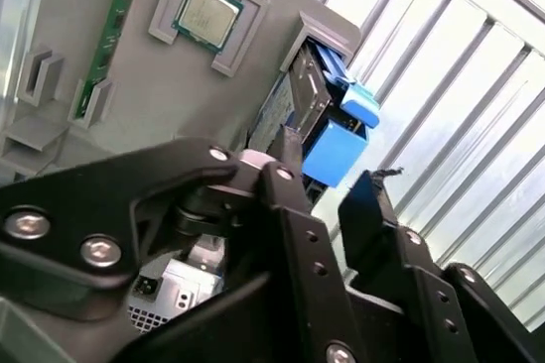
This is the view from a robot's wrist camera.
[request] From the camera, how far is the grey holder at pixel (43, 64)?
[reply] 0.267 meters
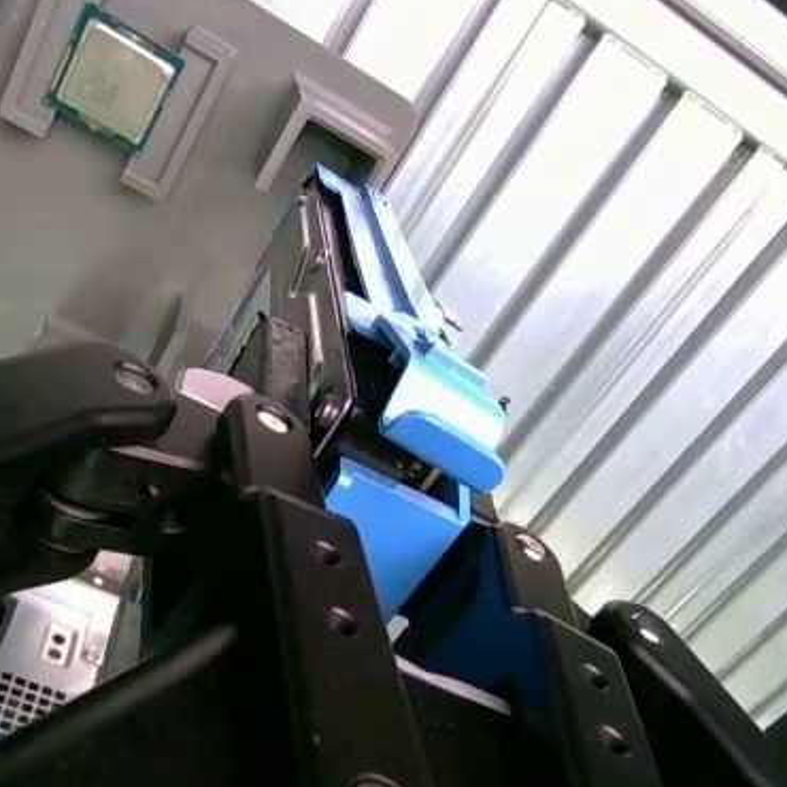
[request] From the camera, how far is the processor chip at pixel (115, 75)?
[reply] 0.289 meters
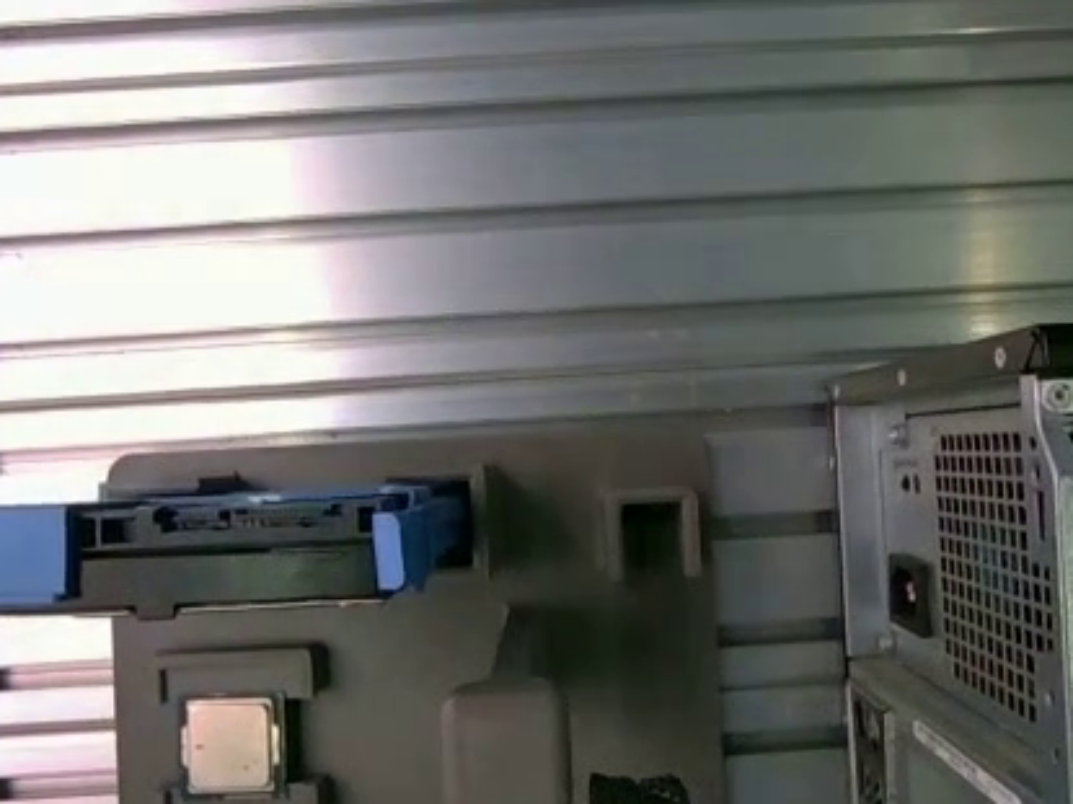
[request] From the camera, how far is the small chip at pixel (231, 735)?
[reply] 0.354 meters
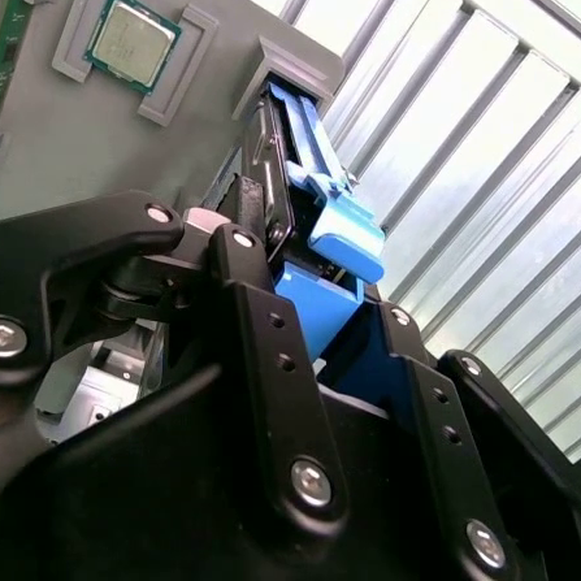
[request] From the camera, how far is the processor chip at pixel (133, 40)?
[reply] 0.251 meters
